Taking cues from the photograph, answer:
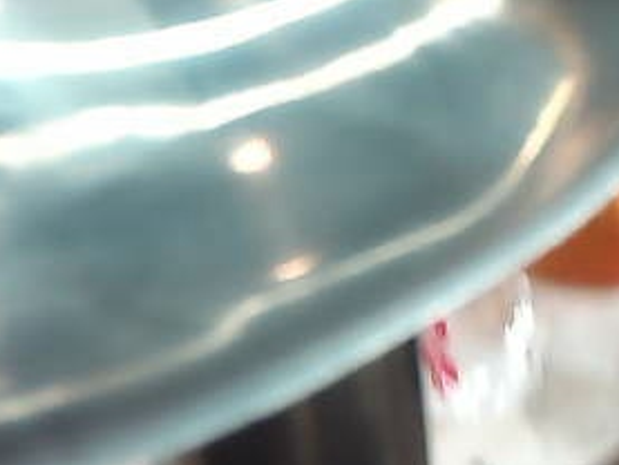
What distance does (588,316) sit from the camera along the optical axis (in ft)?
1.063

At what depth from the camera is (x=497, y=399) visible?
31.6 cm

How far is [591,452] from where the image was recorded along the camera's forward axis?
0.367 meters

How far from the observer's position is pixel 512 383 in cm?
31.8
